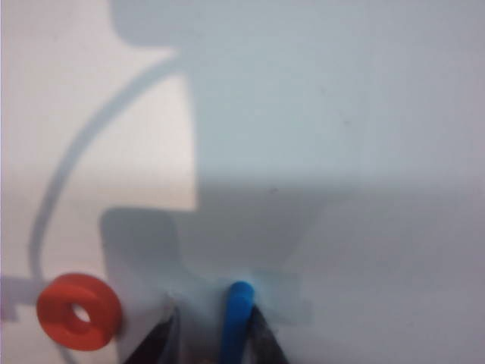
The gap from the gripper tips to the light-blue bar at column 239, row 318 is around 0.7 centimetres.
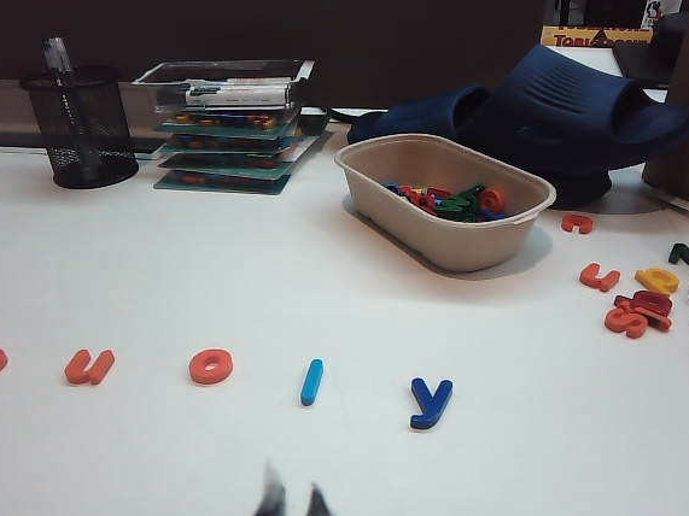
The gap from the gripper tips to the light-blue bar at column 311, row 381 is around 21.0 centimetres.
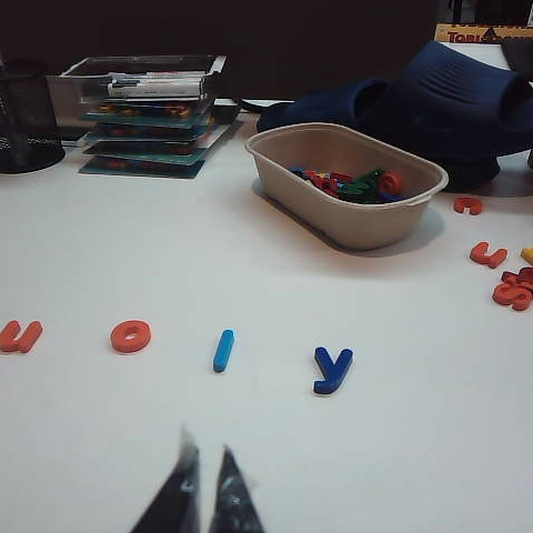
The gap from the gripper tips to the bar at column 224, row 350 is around 21.1 centimetres.
